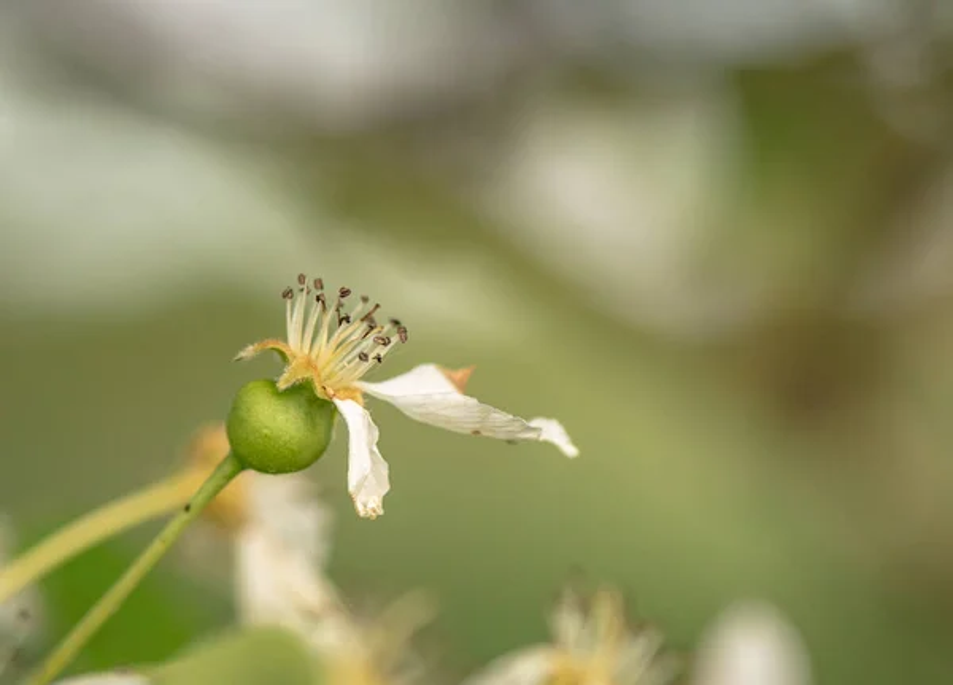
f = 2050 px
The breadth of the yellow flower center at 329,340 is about 0.4 inches.
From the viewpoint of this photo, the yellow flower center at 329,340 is 5.5 inches away.
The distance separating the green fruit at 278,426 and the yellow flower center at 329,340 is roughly 0.5 inches.
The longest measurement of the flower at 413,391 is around 0.9 inches.
